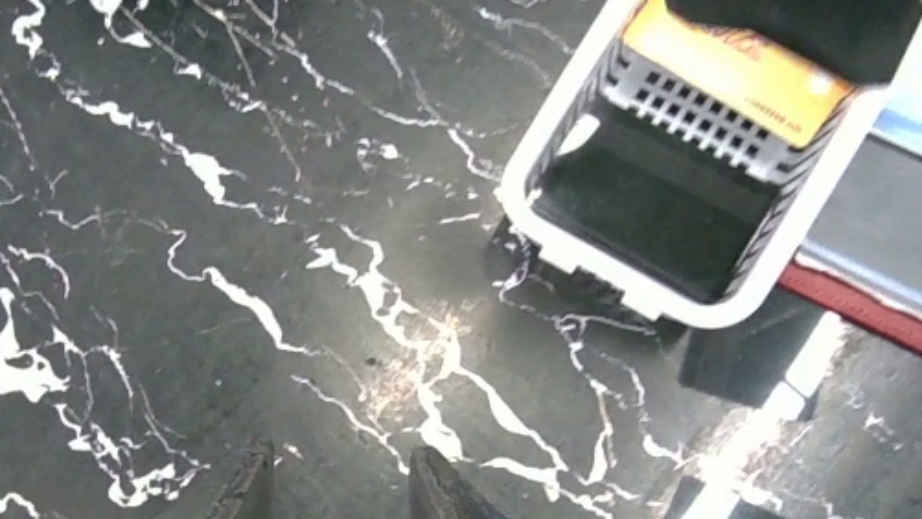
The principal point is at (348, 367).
### What are the components, in centimetres, of the vector that starts at the fingertips and ends at the orange VIP card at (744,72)? Use camera axes x right, y down, z forward.
(16.3, -13.6, 16.9)

